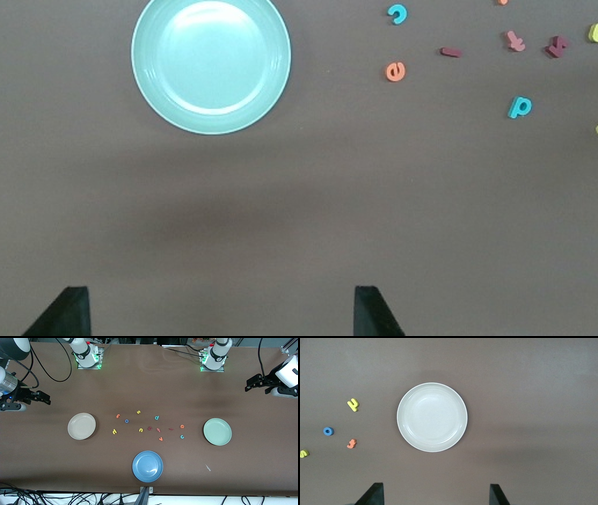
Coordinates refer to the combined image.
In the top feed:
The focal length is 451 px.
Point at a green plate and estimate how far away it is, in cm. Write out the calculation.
Pixel: (210, 53)
Opposite edges: (131, 55), (291, 55)
Size in the image = 291 - 131 = 160 px
True size ≈ 19.9 cm
Distance from the camera = focal length · true size / size in the image = 451 · 19.9 / 160 = 56.1 cm
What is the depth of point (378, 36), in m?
0.596
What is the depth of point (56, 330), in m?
0.124
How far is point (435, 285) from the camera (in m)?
0.669
